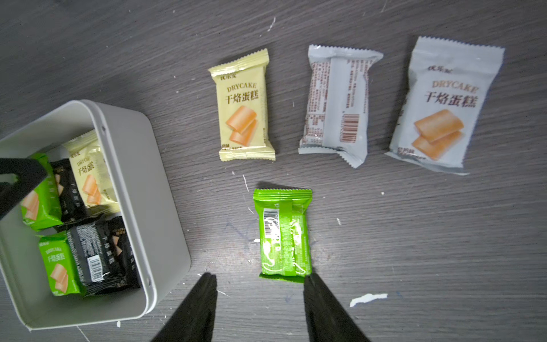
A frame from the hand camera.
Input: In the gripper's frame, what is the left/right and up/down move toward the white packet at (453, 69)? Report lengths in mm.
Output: right: 132 millimetres, up: 88 millimetres
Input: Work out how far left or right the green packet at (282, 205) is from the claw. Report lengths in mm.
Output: right: 13 millimetres
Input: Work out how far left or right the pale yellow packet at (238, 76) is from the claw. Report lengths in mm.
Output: left: 26 millimetres
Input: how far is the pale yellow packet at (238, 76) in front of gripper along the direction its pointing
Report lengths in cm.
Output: 12.4 centimetres
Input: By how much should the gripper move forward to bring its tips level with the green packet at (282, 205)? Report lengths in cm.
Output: 8.2 centimetres
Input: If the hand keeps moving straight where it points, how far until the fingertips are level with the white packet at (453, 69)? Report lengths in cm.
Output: 9.1 centimetres
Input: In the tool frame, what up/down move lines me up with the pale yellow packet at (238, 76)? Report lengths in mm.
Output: up: 82 millimetres
